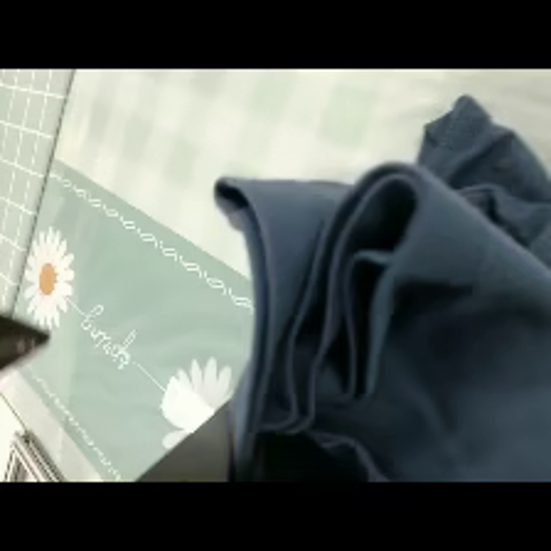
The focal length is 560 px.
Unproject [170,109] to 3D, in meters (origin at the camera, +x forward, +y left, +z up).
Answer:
(0.545, 0.066, 0.190)

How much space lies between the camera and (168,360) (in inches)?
20.91

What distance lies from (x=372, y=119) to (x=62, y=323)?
450mm

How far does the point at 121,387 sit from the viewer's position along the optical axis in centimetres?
58.5

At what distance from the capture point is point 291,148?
1.422ft

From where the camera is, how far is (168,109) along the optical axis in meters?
0.55

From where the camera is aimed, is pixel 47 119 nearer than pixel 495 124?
No

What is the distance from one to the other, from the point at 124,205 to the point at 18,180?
0.28 metres

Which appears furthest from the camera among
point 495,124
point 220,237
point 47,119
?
point 47,119

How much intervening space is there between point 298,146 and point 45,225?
1.373 feet

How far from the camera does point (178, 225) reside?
53.0 centimetres

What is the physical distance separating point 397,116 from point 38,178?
1.724ft

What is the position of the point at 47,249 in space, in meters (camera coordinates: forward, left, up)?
(0.719, 0.244, 0.072)

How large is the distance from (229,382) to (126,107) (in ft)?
1.06

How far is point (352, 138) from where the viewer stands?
394 millimetres

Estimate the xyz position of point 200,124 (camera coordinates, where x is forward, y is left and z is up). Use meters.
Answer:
(0.513, 0.035, 0.166)

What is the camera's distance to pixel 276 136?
0.45 m

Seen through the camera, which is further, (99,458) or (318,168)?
(99,458)

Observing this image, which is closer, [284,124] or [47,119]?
[284,124]

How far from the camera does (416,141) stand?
35.9 cm

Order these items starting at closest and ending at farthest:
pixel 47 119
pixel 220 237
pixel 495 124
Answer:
1. pixel 495 124
2. pixel 220 237
3. pixel 47 119

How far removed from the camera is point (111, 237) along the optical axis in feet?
2.00

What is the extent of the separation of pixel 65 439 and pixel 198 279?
0.30 metres
